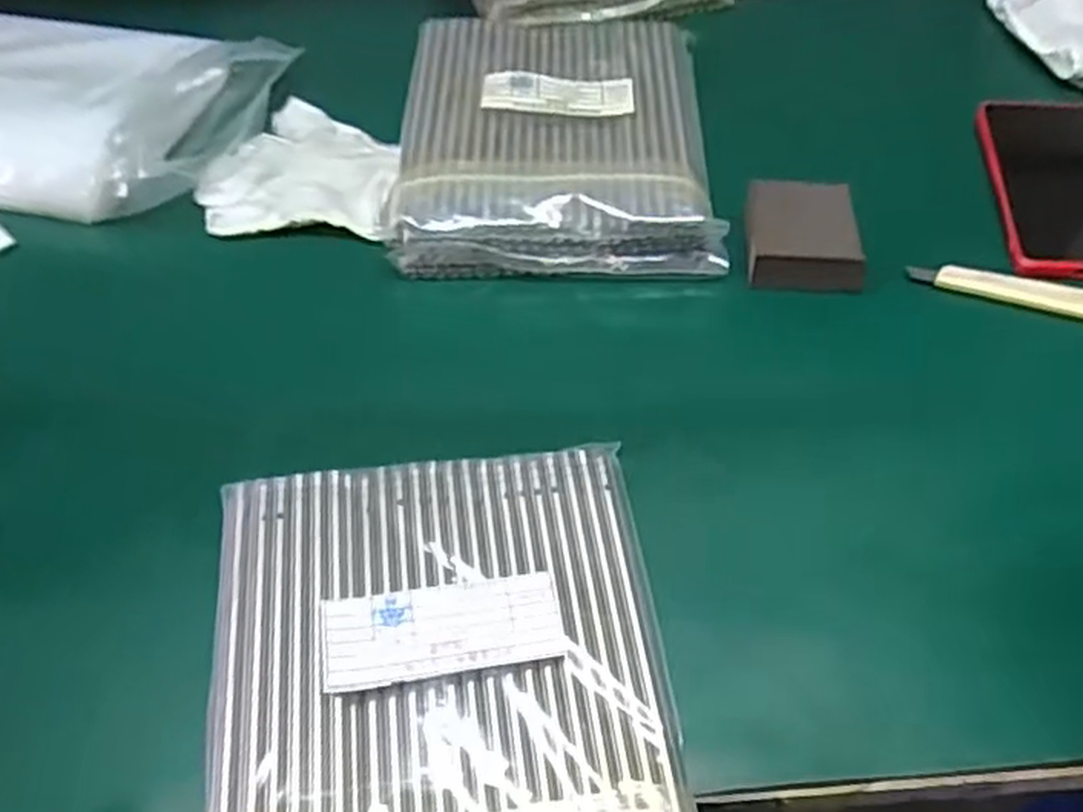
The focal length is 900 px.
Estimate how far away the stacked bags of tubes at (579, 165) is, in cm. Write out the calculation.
Endpoints: (385, 221), (727, 223)
Real span ≈ 22.1 cm
Span in pixels = √((727 - 385)² + (223 - 221)²) = 342 px
Depth = focal length · real span / span in pixels = 900 · 22.1 / 342 = 58.2 cm
